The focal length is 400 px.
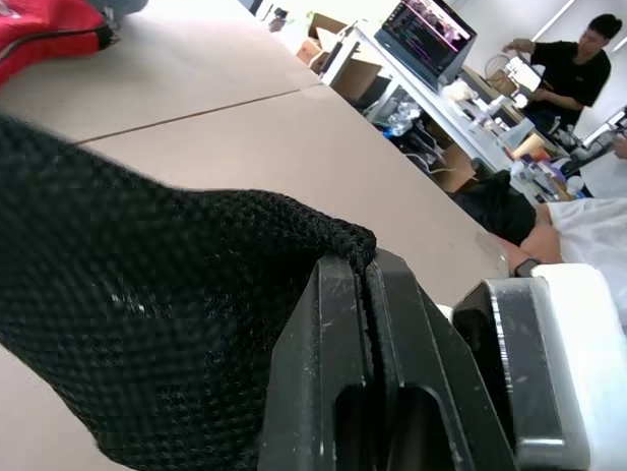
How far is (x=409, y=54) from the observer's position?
128.8cm

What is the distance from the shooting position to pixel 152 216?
3.79 inches

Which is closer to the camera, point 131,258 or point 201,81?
point 131,258

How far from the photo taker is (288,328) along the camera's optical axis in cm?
6.9

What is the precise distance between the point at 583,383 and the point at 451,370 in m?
0.03

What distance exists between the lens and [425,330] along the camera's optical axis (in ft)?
0.23

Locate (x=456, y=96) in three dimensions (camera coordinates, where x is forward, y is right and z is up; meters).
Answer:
(1.287, 0.464, 0.451)

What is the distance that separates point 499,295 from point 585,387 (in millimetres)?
22

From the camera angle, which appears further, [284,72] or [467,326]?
[284,72]

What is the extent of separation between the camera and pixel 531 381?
7.4cm

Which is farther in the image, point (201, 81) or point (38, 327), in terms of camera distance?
point (201, 81)

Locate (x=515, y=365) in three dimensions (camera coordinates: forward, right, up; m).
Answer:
(0.075, 0.039, -0.025)

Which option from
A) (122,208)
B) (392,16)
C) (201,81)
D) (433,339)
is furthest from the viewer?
(392,16)

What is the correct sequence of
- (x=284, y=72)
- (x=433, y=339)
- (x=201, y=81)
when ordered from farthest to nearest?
(x=284, y=72), (x=201, y=81), (x=433, y=339)

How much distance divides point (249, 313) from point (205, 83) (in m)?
0.35

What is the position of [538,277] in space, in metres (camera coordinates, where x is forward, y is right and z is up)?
(0.084, 0.048, -0.009)

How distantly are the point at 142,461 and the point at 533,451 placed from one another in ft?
0.29

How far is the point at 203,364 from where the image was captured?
9.8 centimetres

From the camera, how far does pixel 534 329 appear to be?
0.08 meters

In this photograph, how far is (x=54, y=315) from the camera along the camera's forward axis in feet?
0.33

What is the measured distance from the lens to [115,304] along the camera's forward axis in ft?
0.32

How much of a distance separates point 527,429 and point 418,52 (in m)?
1.39

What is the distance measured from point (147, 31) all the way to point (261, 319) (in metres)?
0.40
